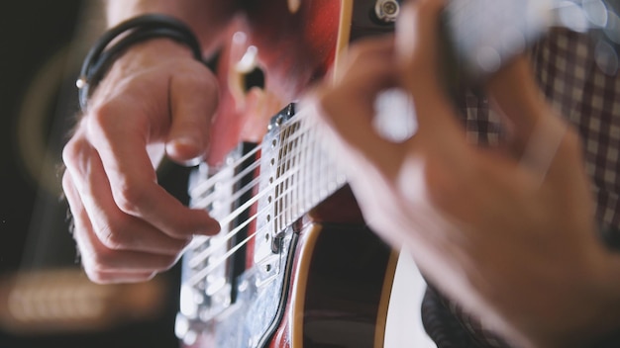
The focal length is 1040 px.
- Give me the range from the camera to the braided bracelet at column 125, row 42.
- 59.4 cm.
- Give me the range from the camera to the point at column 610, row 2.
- 37.8 cm.
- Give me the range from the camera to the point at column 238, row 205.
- 57.4 cm.
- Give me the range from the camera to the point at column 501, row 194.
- 36.7 cm.
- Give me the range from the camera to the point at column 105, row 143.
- 51.7 cm.
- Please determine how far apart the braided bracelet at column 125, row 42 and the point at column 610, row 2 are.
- 30.6 cm.
